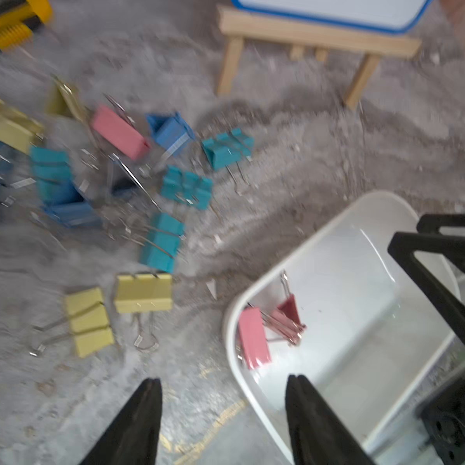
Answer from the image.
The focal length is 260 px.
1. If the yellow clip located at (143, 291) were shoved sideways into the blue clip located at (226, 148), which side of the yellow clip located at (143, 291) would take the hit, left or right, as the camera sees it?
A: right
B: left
A
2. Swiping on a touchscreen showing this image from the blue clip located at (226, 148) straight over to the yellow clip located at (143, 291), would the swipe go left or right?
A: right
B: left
B
